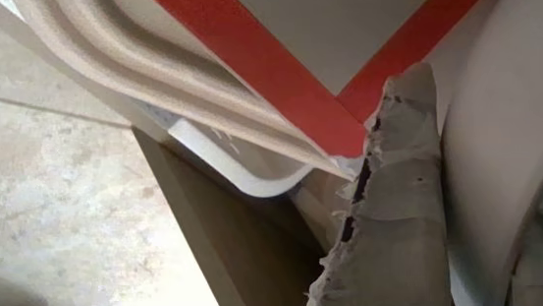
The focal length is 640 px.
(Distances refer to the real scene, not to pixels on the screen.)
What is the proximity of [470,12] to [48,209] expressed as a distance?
0.591 metres

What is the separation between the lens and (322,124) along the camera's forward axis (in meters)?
0.125

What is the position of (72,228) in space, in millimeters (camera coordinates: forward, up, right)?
(674, -72, -187)

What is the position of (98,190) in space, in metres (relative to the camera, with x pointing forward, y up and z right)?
(0.665, -0.035, -0.161)

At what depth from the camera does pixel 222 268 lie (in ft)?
1.323

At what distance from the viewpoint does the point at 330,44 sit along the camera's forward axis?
116 millimetres

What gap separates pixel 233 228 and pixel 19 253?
27.5 cm

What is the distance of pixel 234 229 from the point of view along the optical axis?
48.6 centimetres

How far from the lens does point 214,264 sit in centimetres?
41.0

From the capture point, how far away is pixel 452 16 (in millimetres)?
121

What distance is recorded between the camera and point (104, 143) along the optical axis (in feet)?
2.114

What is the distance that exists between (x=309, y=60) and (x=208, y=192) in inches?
16.24

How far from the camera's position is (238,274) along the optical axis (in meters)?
0.410

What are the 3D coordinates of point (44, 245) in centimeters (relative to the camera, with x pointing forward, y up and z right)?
(67.1, -8.8, -21.0)

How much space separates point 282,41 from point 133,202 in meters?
0.593

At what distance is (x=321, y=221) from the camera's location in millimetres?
512
